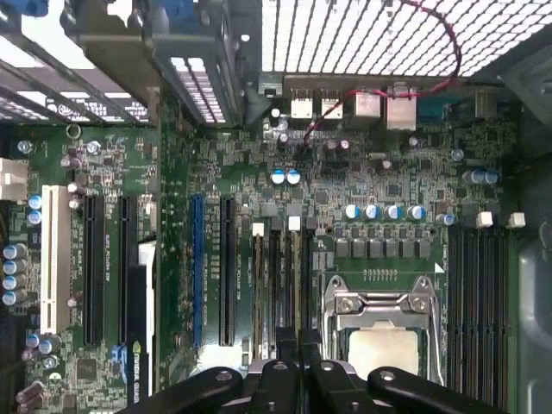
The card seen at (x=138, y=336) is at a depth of 6 inches.
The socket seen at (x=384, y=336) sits 8 inches from the camera.
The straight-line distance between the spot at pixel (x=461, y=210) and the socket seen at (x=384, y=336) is 4 inches.
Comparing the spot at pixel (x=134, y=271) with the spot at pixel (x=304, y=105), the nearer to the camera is the spot at pixel (x=134, y=271).
